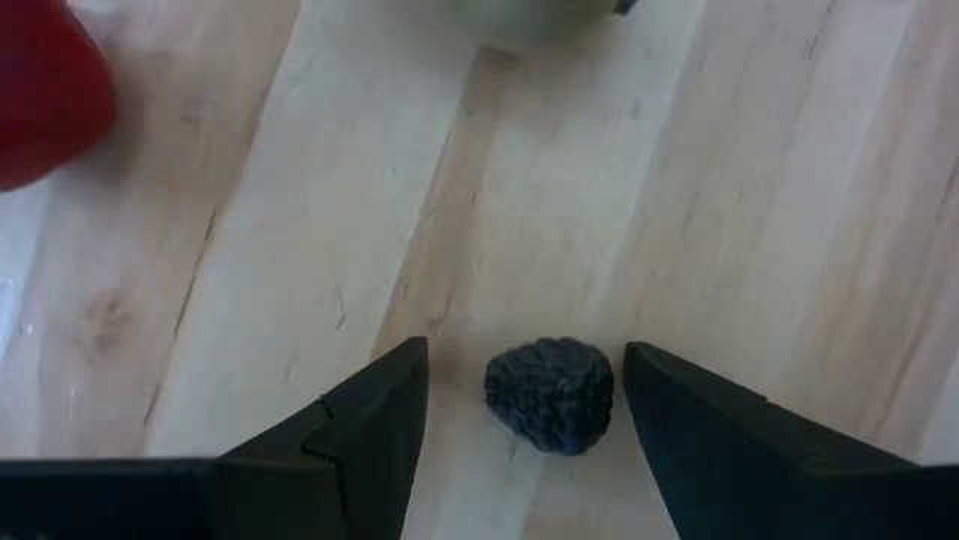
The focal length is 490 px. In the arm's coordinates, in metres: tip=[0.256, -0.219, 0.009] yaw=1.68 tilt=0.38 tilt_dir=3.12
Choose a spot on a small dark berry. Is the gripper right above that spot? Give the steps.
Small dark berry: pixel (553, 393)
Going straight down, the gripper lands at: (528, 359)
Error right in the image ≈ 0.002 m
Error up in the image ≈ -0.004 m
Image right, in the arm's axes = (cos(yaw), sin(yaw)) = (cos(1.68), sin(1.68)) = (-0.109, 0.994)
Image up, in the arm's axes = (-sin(yaw), cos(yaw)) = (-0.994, -0.109)
Move = error right * image right + error up * image up = 0.002 * (-0.109, 0.994) + (-0.004) * (-0.994, -0.109) = (0.004, 0.002) m
New position = tip + move = (0.256, -0.219) + (0.004, 0.002) = (0.260, -0.217) m
Length of the move = sqrt(0.004^2 + 0.002^2) = 0.004 m
Lined up (within 0.02 m)? 0.004 < 0.02, so yes
